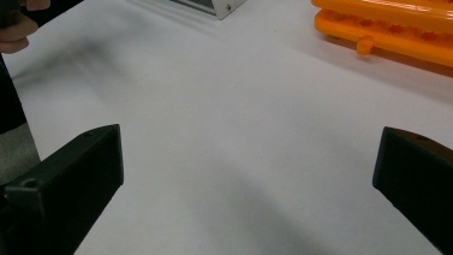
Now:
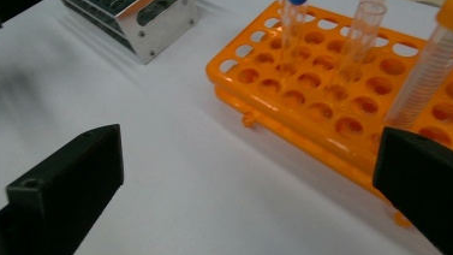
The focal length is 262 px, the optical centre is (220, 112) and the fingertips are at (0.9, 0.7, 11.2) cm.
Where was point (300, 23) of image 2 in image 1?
out of view
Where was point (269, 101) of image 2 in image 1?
[410, 3]
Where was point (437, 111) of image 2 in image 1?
out of view
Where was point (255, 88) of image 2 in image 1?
out of view
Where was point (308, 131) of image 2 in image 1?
out of view
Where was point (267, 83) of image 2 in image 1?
out of view
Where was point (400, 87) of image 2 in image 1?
out of view
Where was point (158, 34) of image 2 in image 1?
out of view
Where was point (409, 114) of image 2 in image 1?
out of view
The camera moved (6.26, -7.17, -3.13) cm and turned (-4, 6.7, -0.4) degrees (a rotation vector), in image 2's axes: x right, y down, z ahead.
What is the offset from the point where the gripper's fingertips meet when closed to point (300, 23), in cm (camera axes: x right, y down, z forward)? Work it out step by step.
Match in image 1: out of view, so can't triangulate
Depth by eye ≈ 17.9 cm
Right of the camera = (x - centre x) · depth / focal length = (300 - 220) · 17.9 / 262 = 5.5 cm
Down from the camera = (y - centre y) · depth / focal length = (23 - 112) · 17.9 / 262 = -6.1 cm
Offset = (right, down, depth) - fingertips = (5.5, -6.1, 17.9) - (0.9, 0.7, 11.2) = (4.6, -6.8, 6.7) cm
Would the fingertips close on that exact spot? no
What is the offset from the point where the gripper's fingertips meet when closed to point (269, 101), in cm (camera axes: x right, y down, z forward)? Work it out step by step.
Match in image 1: (410, 3)
Lens distortion: small
Without the rotation = (410, 3) rotated by (4, -6.7, 0.4) degrees = (372, -9)
Shift in y = -9 - 101 = -110 px
Pixels from centre = -9 - 112 = -121 px
Depth = (focal length · move down - pixels from centre · move ahead) / shift = (262 · (-7.17) - (-121) · (-3.13)) / (-110) = (-1878.54 - 378.73) / (-110) = -2257.27 / (-110) = 20.5 cm
Right of the camera = (x - centre x) · depth / focal length = (269 - 220) · 20.5 / 262 = 3.8 cm
Down from the camera = (y - centre y) · depth / focal length = (101 - 112) · 20.5 / 262 = -0.9 cm
Offset = (right, down, depth) - fingertips = (3.8, -0.9, 20.5) - (0.9, 0.7, 11.2) = (2.9, -1.6, 9.3) cm
Would the fingertips close on that exact spot? no
